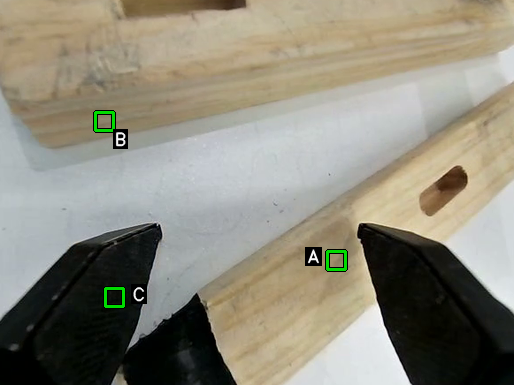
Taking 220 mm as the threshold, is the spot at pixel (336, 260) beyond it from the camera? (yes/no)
no

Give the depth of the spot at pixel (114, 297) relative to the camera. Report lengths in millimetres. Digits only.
70

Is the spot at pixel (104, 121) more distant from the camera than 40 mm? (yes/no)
yes

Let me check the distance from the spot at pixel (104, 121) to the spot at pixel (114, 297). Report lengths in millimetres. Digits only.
56

